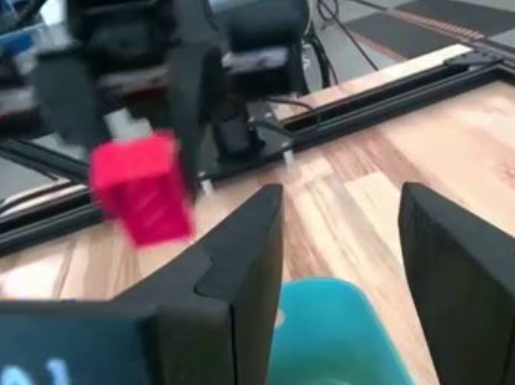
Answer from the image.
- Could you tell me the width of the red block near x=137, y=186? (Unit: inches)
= 1.4
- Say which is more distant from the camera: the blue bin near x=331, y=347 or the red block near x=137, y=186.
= blue bin
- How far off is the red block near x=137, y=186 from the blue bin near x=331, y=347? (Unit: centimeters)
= 17.4
